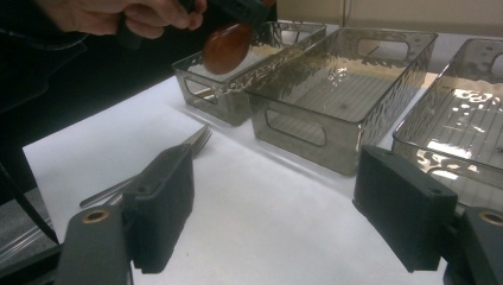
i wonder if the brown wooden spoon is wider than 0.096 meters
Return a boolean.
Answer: False
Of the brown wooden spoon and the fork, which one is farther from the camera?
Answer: The fork.
